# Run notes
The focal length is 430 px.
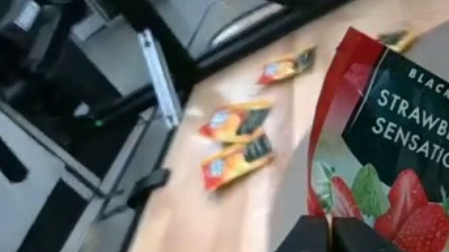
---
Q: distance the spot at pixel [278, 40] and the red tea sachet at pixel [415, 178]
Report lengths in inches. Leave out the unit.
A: 20.8
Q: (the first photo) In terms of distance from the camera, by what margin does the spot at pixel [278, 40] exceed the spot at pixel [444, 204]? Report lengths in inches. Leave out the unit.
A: 20.0
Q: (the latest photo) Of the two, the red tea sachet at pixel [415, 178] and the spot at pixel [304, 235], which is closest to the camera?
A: spot at pixel [304, 235]
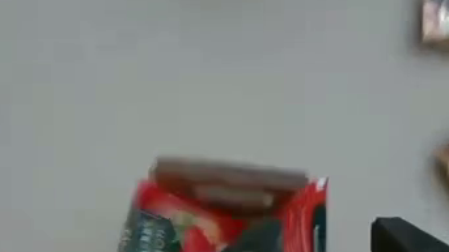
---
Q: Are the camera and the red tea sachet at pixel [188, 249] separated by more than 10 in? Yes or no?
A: No
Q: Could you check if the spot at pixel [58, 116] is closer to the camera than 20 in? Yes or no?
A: Yes
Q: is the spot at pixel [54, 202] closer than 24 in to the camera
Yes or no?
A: Yes
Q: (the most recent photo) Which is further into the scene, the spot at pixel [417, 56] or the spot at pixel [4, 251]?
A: spot at pixel [417, 56]
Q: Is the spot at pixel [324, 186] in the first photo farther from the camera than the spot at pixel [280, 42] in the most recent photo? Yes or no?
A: No
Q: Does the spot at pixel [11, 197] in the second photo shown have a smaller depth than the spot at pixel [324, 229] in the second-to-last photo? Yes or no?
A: No
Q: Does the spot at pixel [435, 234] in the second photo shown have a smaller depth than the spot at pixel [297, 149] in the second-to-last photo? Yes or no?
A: Yes
